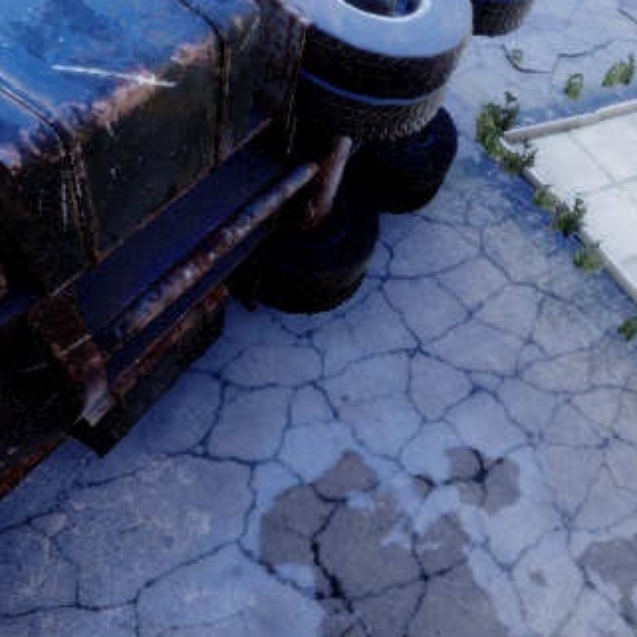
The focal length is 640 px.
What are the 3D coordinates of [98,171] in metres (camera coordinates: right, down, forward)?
(-0.83, -0.56, 2.80)

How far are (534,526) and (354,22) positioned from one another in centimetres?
367

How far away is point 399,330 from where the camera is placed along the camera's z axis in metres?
5.71

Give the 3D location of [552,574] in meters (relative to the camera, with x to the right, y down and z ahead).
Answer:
(1.76, 1.94, 4.40)

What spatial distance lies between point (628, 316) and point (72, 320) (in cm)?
497

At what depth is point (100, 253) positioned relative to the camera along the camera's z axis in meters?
3.18

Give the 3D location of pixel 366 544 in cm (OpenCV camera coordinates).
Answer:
(36, 167, 454)

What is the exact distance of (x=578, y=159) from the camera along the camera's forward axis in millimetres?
7319

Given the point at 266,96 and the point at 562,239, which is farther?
the point at 562,239

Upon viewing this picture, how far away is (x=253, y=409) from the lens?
5190 mm

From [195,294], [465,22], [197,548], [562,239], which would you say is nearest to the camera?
[465,22]

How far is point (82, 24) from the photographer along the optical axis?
2778mm

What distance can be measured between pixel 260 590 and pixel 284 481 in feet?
2.64

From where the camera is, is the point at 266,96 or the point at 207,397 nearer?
the point at 266,96

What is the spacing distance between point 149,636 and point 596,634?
3.07 metres

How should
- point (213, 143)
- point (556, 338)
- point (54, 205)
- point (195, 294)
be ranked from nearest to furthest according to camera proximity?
1. point (54, 205)
2. point (213, 143)
3. point (195, 294)
4. point (556, 338)

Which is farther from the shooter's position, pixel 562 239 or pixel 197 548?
pixel 562 239

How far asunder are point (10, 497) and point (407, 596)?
2.81m

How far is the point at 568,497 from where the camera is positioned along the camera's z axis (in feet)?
15.7

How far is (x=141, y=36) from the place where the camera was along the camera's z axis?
2816 millimetres

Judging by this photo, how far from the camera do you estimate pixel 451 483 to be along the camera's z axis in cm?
484

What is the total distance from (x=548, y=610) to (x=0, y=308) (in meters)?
3.88

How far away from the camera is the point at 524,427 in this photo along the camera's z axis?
5146 millimetres
